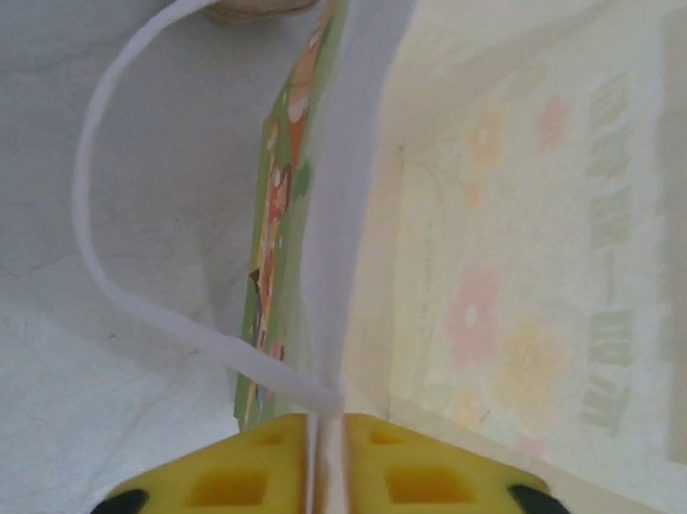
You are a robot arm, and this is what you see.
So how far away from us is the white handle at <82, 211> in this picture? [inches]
11.6 inches
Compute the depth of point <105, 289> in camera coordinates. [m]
0.296 meters
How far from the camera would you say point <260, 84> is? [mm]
350 millimeters
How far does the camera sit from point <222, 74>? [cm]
33.8 centimeters
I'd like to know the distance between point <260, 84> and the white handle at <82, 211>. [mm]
155 millimeters
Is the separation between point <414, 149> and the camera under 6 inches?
No
